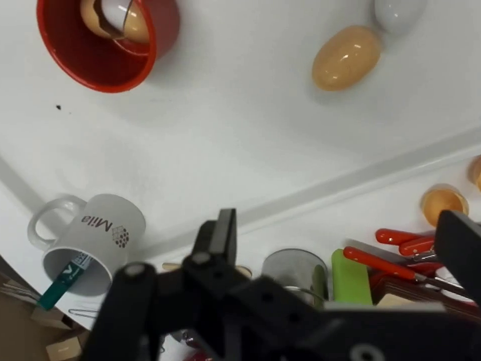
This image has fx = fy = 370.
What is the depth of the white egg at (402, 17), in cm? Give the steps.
True span: about 3.4 cm
Edges: (376, 17), (419, 17)
Span in pixels = 419 - 376 = 43 px
Distance = focal length * true span / span in pixels = 370 * 3.4 / 43 = 29.3 cm
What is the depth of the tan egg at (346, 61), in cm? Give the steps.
True span: about 4.3 cm
Edges: (328, 40), (361, 77)
Span in pixels = sqrt((361 - 328)^2 + (77 - 40)^2) = 50 px
Distance = focal length * true span / span in pixels = 370 * 4.3 / 50 = 31.8 cm
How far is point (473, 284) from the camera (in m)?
0.134
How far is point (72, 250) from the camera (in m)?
0.444
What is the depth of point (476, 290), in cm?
13.3
